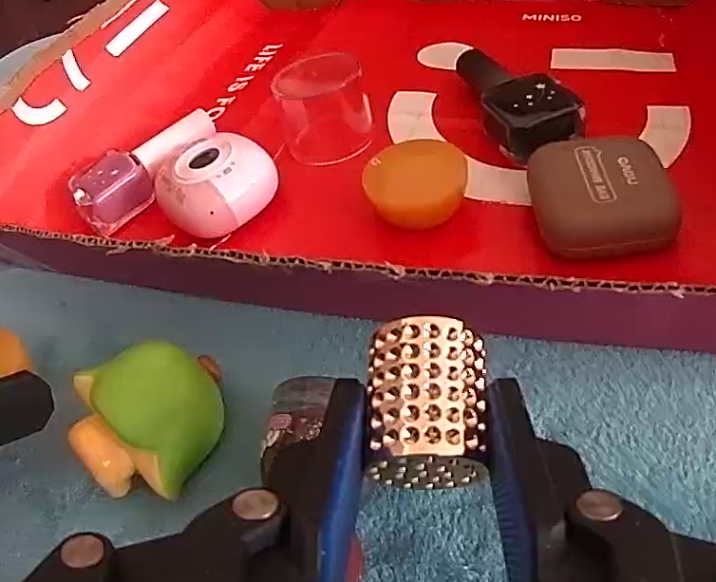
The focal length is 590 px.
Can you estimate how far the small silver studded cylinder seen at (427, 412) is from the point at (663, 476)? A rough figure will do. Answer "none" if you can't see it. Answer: 7 centimeters.
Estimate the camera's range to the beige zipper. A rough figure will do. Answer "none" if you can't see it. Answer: none
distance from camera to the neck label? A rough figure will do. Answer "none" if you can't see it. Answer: none
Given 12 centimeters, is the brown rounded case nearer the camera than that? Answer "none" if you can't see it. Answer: No.
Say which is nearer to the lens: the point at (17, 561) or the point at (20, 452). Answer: The point at (17, 561).
